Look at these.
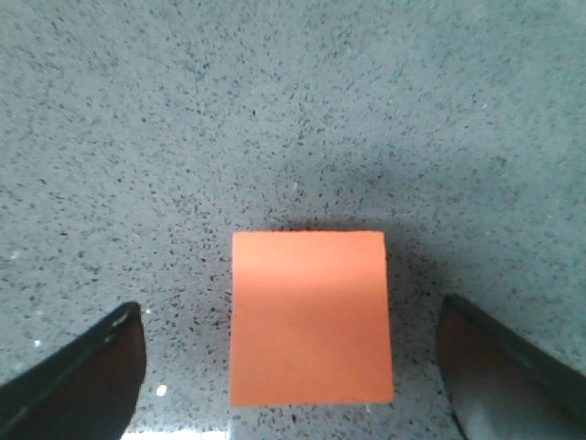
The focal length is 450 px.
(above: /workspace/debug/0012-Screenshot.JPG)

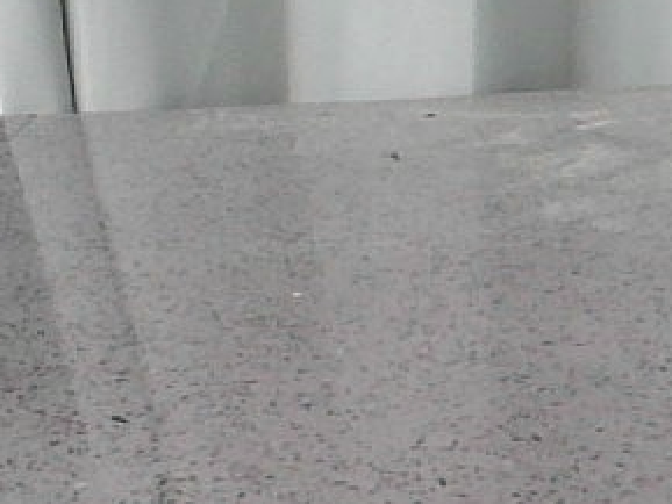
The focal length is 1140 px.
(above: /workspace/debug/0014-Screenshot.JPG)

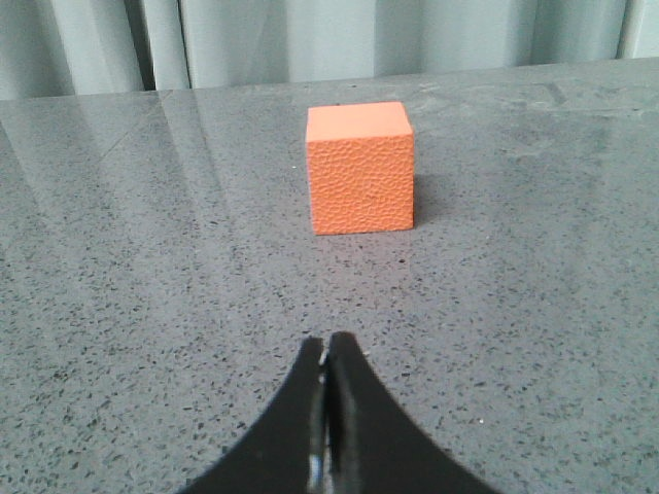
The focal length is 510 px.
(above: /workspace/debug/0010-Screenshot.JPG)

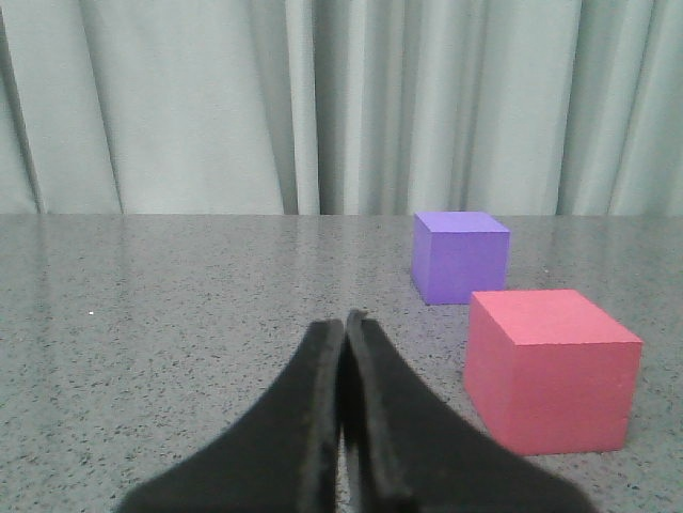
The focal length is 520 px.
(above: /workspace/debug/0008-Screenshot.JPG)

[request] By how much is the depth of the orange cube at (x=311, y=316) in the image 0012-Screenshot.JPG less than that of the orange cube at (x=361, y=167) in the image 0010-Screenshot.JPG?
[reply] 11.2cm
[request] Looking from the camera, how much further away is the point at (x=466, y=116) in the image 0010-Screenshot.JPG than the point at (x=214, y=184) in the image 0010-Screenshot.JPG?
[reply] about 9.8cm
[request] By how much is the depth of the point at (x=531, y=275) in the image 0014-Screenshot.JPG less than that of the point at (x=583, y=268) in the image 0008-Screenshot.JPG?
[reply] 8.4cm
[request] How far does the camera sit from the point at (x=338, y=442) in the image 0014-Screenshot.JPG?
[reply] about 31.2cm
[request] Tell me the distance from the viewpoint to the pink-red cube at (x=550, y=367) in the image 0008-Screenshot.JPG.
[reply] about 23.6cm
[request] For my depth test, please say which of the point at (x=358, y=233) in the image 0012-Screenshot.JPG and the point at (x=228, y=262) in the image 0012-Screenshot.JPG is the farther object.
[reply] the point at (x=228, y=262) in the image 0012-Screenshot.JPG
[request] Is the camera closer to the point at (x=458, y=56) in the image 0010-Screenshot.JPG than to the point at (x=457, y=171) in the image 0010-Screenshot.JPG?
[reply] no
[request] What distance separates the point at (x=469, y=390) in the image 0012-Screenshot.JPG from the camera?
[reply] about 9.8cm
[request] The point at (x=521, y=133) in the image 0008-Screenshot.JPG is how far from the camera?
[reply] about 65.8cm
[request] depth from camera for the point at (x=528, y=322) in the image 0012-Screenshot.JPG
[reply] about 23.4cm
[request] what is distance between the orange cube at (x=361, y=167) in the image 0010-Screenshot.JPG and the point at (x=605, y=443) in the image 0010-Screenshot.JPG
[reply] about 16.9cm
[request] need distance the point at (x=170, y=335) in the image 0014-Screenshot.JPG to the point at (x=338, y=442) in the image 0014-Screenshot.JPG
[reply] about 9.3cm
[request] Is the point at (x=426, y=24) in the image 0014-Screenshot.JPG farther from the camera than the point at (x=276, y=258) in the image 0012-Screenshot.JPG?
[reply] yes
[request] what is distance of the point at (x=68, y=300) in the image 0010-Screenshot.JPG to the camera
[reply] about 26.2cm
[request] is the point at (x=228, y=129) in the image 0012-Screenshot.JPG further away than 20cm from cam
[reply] yes
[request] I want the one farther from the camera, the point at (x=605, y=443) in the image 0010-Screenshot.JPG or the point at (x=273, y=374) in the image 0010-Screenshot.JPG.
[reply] the point at (x=273, y=374) in the image 0010-Screenshot.JPG
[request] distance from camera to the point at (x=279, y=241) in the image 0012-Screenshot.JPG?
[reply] about 17.5cm
